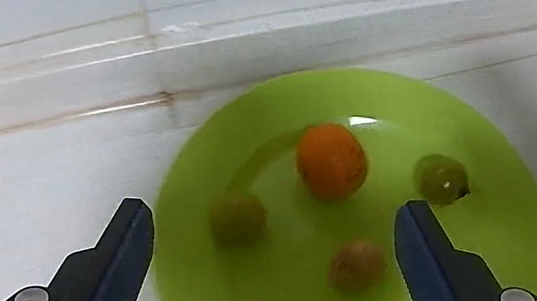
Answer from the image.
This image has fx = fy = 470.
If you index the photo as a matrix with rows counted from the top, does the orange fruit at (331, 160) sit in a later row than the brownish fruit at (356, 263)?
no
After mirroring the image left-to-right, is the lime green plate at (504, 238) on the left or right side?
left
Hooking the lime green plate at (504, 238) and towing it rightward across the picture would take it which way, away from the centre or toward the centre?
away from the centre
